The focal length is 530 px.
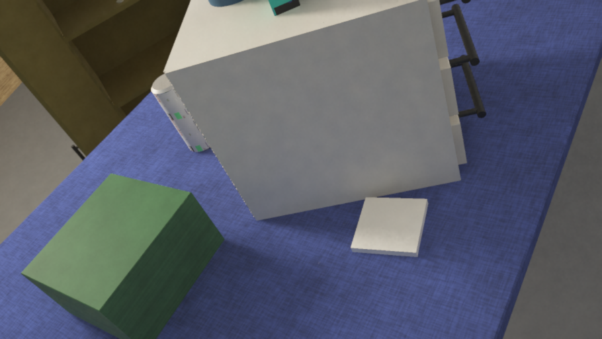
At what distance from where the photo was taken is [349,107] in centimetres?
58.1

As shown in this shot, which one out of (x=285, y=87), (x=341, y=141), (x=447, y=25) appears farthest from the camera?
(x=447, y=25)

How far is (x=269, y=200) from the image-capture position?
0.694 metres

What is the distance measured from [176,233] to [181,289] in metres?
0.077

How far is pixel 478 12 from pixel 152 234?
647 mm

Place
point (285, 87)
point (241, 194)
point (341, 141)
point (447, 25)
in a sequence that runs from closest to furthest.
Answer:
point (285, 87), point (341, 141), point (241, 194), point (447, 25)

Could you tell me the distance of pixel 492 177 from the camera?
64.2 cm

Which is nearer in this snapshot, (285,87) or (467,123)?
(285,87)

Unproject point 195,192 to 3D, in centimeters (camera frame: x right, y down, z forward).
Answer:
(-16.3, 3.6, 81.2)

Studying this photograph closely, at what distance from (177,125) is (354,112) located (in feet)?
1.181

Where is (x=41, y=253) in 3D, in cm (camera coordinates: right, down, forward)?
(-33.0, 10.7, 67.0)

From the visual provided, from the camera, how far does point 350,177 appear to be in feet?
2.161

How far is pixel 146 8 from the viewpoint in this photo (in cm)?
193.4

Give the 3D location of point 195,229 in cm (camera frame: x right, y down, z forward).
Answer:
(-13.5, 7.7, 67.0)

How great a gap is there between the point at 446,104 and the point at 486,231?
0.493 feet

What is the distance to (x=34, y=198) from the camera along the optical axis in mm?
2583

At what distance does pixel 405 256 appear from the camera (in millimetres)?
605

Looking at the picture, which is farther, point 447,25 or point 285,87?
point 447,25

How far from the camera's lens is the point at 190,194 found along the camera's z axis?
654 millimetres

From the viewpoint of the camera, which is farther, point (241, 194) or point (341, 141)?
point (241, 194)

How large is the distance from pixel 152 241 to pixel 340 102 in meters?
0.271

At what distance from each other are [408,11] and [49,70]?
1.262 meters

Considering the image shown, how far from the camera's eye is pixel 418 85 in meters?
0.557
